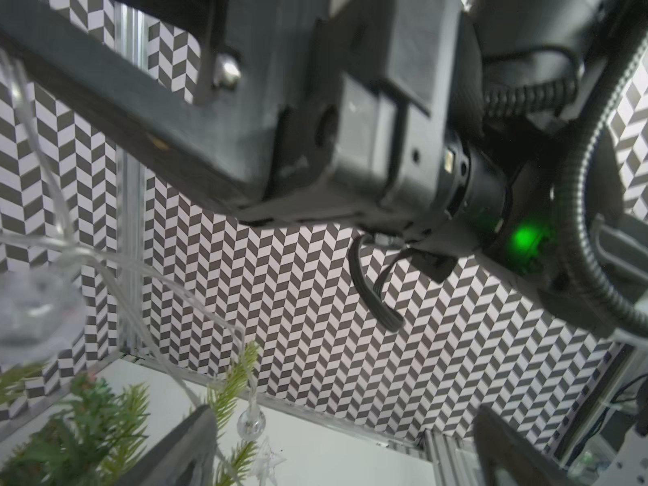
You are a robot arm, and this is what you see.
[request] What's farther from the viewpoint: the spot at column 553, row 392 or the spot at column 7, row 247?
[reply] the spot at column 553, row 392
[request] The spot at column 579, row 52: less than 0.08 m from camera?
[reply] no
[request] distance camera the spot at column 364, row 462
(in metres)
[reply] roughly 0.516 m
[request] Estimate the extra distance from the camera to the spot at column 342, row 456 compared with the spot at column 441, row 276. (in metres)
[reply] roughly 0.339 m
[request] How far does the spot at column 341, row 446 lie from the point of view of this shot (metres)?
[reply] roughly 0.533 m
[request] Estimate the true distance between the spot at column 341, row 446 and the spot at column 7, row 247. (in metres)
[reply] roughly 0.627 m
[request] Not the pixel distance, the real one: how far is the spot at column 553, row 392 from the spot at column 441, row 276 (metres)?
[reply] roughly 0.621 m
